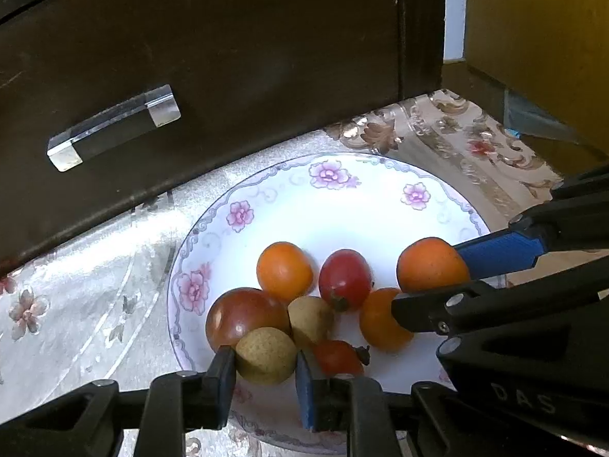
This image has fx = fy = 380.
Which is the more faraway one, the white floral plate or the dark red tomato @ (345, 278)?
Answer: The white floral plate.
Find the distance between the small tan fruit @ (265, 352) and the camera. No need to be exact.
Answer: About 147 millimeters.
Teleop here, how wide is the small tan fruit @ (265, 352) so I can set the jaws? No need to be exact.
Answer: About 23 millimeters.
